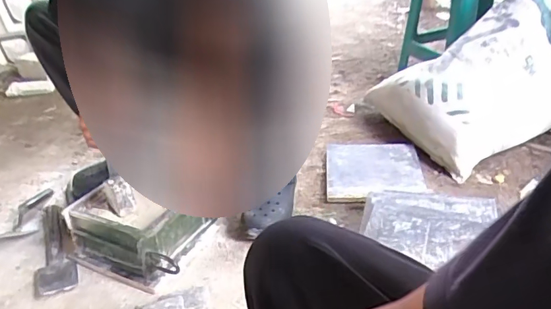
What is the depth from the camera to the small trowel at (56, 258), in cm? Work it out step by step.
Edge pixels: (55, 204), (55, 293)
Actual span across the view ~ 20.9 cm
Span in pixels = 293 - 204 = 89 px
Focal length ~ 460 px
Distance from the camera = focal length * actual span / span in pixels = 460 * 20.9 / 89 = 108.0 cm
